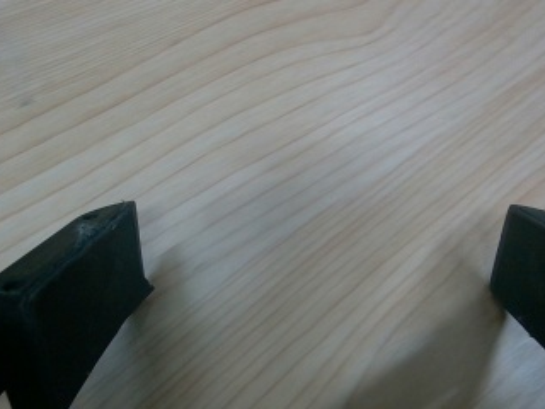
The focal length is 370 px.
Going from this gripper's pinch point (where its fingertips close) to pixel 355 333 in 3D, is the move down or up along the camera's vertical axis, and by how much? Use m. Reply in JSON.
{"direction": "down", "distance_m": 0.025}

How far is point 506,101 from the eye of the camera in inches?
4.74

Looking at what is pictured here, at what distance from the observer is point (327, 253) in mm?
101

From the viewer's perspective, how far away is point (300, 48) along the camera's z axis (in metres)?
0.133

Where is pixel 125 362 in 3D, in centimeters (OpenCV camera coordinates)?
(-3.6, 3.9, 9.2)

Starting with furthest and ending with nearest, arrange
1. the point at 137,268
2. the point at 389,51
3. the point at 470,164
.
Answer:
the point at 389,51, the point at 470,164, the point at 137,268

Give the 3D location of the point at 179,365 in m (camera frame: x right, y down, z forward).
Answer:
(-0.023, 0.040, 0.091)

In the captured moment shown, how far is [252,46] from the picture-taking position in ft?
0.442

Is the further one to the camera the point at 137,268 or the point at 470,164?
the point at 470,164

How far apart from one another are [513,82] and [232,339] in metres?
0.124

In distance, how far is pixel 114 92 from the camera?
0.420ft

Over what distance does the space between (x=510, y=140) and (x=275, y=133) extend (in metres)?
0.074

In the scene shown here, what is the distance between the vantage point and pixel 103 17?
0.474ft

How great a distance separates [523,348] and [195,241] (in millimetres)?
89

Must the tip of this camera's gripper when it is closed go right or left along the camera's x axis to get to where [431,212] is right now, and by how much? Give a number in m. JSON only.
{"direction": "right", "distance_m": 0.033}

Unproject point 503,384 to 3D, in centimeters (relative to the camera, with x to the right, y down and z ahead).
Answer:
(5.5, 4.3, 8.6)

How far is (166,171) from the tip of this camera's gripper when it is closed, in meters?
0.049

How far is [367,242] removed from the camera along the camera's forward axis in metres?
0.102

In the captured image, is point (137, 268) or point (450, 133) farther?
point (450, 133)

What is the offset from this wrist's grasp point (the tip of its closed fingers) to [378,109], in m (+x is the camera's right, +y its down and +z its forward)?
(0.022, -0.039, 0.008)

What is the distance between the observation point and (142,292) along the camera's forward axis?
9.5cm

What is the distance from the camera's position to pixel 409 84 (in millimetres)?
125

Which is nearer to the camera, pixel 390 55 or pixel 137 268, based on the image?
pixel 137 268

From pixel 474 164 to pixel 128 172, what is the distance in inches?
4.17

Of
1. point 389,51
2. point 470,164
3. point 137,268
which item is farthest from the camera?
point 389,51

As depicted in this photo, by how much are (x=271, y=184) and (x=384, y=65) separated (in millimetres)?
61

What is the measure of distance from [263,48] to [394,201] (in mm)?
73
